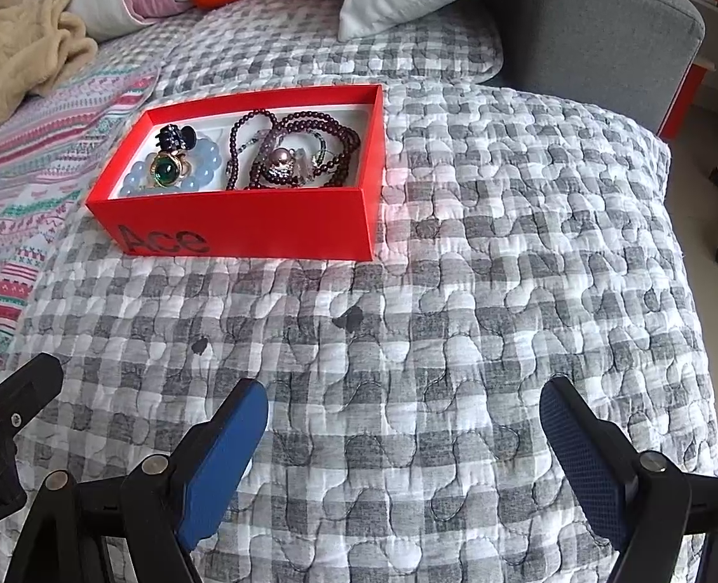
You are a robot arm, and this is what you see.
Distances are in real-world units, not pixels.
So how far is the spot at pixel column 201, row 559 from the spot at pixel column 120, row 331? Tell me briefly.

Best guess: 14.3 cm.

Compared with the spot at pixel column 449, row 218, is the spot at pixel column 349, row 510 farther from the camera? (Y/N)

N.

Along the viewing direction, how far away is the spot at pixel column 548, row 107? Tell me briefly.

Depth: 28.0 cm.

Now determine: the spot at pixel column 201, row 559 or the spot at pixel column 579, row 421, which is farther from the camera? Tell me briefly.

It would be the spot at pixel column 201, row 559.

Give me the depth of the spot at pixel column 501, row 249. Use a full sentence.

The camera is 21.2 cm from the spot at pixel column 501, row 249.

